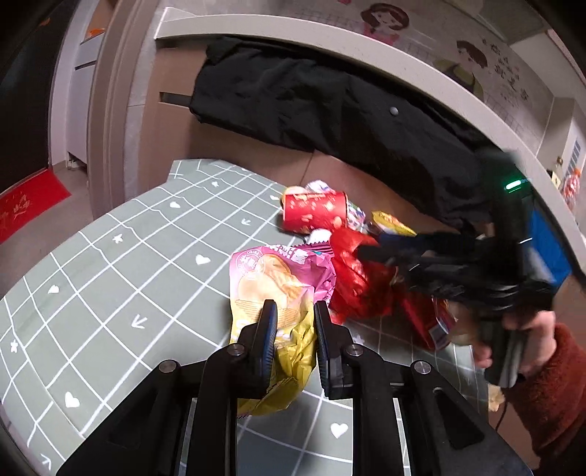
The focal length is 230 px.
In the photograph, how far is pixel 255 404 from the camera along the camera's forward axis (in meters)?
0.088

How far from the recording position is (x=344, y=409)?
0.150m

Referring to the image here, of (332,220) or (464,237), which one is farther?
(332,220)

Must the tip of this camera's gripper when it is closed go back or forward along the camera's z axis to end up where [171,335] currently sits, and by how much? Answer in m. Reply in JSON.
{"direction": "forward", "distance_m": 0.022}

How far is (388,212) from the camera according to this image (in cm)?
40.6

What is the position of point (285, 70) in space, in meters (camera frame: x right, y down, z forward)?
(-0.016, -0.311, 0.305)

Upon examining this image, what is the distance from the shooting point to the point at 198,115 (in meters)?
0.351

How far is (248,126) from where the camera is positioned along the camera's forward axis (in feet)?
1.184

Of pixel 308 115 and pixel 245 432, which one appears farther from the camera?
pixel 308 115

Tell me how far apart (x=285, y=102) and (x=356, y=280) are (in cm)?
32.1

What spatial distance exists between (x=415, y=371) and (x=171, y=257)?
230mm

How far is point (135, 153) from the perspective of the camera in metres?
0.502

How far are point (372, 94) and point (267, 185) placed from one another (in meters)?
0.252

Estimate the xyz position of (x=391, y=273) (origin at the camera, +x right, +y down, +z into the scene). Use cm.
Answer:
(10.1, 2.7, 21.6)

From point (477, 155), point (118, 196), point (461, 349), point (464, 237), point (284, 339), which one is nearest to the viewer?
point (284, 339)

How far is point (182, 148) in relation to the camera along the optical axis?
1.537 feet

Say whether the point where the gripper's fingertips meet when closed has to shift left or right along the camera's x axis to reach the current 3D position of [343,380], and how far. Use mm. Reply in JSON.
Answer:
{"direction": "right", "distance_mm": 17}

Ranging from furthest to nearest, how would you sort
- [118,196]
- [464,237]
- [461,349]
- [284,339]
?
[118,196] → [461,349] → [464,237] → [284,339]

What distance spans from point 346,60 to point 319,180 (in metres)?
0.240

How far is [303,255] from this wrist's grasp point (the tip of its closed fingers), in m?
0.031

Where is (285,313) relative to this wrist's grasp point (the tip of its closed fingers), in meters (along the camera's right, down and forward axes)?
(-0.005, 0.000, -0.013)

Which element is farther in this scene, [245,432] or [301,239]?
[301,239]

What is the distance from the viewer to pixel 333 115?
335 mm

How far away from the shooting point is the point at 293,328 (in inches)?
4.25

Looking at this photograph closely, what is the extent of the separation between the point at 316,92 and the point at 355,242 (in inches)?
10.85

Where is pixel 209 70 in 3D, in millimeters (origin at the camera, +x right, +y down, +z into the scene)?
(-164, -345, 316)

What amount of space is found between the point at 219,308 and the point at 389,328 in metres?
0.191
